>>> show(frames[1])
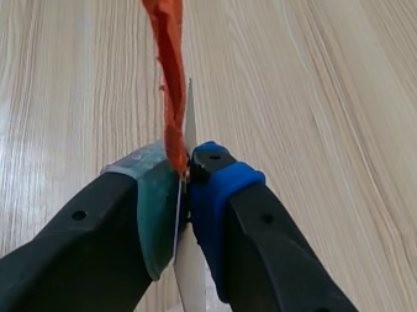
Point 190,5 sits 0.606 m from the camera.
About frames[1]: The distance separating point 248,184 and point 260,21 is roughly 0.517 m.
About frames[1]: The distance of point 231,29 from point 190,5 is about 0.067 m.
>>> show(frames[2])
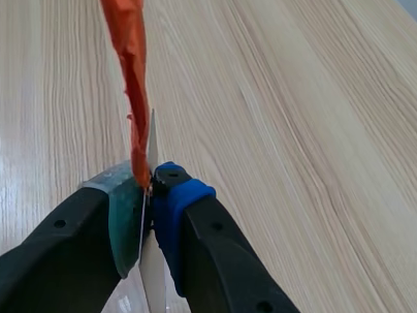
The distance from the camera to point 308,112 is 0.458 m.
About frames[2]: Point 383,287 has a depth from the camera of 0.345 m.
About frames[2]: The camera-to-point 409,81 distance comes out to 0.489 m.
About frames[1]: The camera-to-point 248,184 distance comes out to 0.102 m.
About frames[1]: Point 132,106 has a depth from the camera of 0.511 m.
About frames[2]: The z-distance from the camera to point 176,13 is 0.560 m.
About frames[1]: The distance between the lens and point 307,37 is 0.568 m.
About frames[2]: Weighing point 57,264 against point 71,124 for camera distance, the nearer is point 57,264.
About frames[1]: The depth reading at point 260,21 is 0.586 m.
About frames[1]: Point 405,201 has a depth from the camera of 0.436 m.
